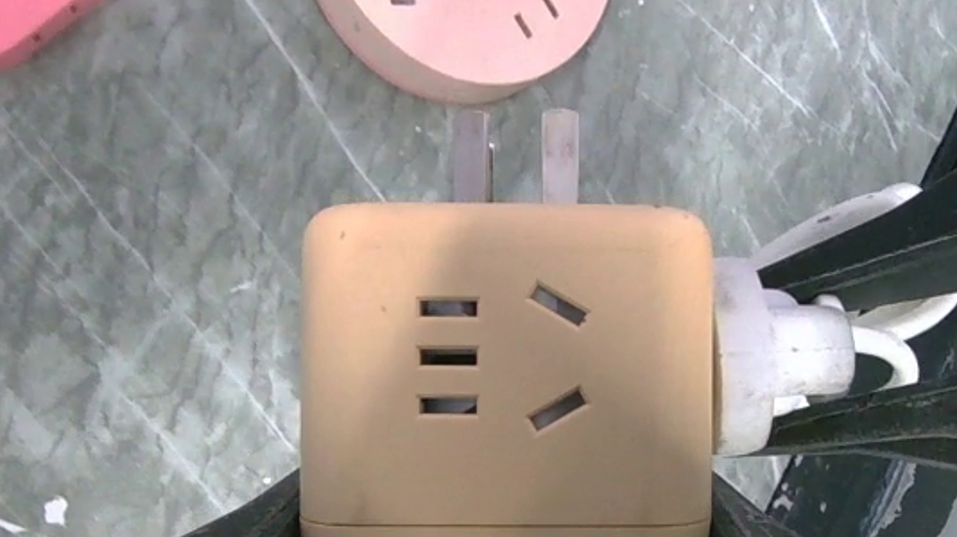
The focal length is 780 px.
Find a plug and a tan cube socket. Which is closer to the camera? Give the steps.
Plug: pixel (465, 17), depth ≈ 24.2 cm
Tan cube socket: pixel (506, 396), depth ≈ 10.0 cm
Compare the depths: 10.0 < 24.2
Closer: tan cube socket
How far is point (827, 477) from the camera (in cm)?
37.2
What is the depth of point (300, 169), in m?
0.252
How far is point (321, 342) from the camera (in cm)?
10.0
